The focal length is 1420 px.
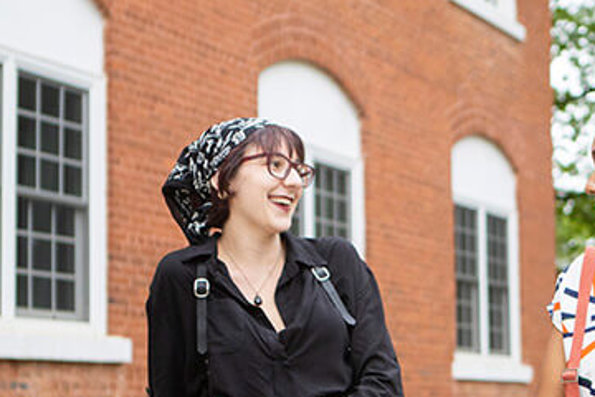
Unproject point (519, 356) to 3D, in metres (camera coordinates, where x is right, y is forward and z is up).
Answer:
(2.53, 16.02, -1.80)

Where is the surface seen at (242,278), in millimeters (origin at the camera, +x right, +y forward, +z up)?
(-159, 4119, -231)

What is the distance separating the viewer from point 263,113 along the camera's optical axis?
11869mm

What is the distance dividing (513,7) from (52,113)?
8037 mm

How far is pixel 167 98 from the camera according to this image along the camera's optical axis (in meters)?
10.4

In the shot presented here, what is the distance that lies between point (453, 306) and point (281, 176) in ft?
34.6

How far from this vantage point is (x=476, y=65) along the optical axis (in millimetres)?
15273

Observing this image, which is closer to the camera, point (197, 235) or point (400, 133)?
point (197, 235)

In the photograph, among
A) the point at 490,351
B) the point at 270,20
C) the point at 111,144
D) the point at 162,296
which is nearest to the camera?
the point at 162,296

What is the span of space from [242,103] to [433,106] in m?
3.51

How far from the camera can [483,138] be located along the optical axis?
15417 millimetres

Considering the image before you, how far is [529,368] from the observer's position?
1614cm

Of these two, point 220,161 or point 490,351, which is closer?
point 220,161

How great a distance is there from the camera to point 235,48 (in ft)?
37.1

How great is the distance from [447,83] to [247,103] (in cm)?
379

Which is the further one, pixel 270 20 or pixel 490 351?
pixel 490 351

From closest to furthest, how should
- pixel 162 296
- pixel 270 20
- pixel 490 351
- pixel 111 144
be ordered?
pixel 162 296 < pixel 111 144 < pixel 270 20 < pixel 490 351

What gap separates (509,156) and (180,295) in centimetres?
1214

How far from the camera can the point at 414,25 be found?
14.0 meters

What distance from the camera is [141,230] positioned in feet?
33.1

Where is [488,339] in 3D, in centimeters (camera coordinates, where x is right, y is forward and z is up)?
(210, 1554, -156)

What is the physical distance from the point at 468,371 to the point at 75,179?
20.3ft

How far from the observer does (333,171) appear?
42.2 feet
